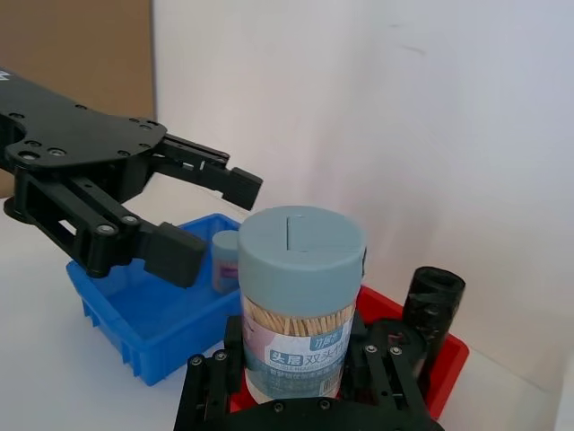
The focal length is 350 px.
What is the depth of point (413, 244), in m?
0.500
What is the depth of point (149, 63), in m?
0.782
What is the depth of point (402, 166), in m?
0.478
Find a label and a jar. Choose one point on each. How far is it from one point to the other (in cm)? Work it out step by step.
Label: pixel (288, 367), depth ≈ 12.6 cm
Jar: pixel (301, 253), depth ≈ 11.1 cm
Offset across the image ≈ 4.2 cm
Depth offset = 12.6 - 11.1 = 1.5 cm
Distance = √(offset across the image² + depth offset²) = √(4.2² + 1.5²) = 4.5 cm
